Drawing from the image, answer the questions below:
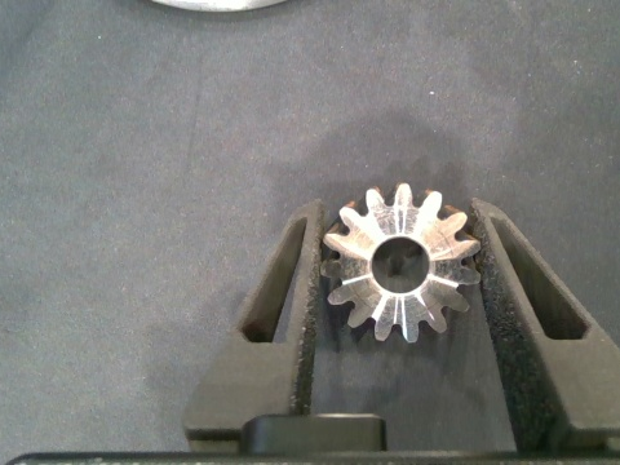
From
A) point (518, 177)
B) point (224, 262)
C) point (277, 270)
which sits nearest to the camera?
point (277, 270)

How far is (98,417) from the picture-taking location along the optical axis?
6.13 inches

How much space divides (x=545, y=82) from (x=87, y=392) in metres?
0.18

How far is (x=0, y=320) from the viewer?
0.515 ft

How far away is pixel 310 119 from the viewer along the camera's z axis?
5.09 inches

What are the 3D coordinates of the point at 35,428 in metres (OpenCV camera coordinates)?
(-0.097, 0.070, 0.160)

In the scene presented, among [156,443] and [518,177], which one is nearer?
[518,177]

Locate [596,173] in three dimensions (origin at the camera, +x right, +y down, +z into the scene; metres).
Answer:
(0.085, -0.018, 0.116)

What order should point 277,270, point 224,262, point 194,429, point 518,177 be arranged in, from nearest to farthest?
1. point 194,429
2. point 277,270
3. point 518,177
4. point 224,262

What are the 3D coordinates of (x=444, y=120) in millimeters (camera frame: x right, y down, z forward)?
(41, -33, 122)

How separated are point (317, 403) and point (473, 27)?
128 mm

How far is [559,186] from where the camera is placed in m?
0.12

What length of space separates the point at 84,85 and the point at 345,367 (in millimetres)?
123

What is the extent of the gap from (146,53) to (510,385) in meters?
0.14

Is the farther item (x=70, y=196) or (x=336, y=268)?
(x=70, y=196)

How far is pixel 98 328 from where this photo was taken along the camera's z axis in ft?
0.50

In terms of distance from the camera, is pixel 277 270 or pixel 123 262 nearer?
pixel 277 270

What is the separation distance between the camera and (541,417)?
6.7 cm

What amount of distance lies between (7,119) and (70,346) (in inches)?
3.07

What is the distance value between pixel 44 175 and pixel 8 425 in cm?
9.2

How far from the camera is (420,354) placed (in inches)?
5.19

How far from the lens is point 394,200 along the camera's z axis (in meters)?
0.12

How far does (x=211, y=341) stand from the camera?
0.14 metres
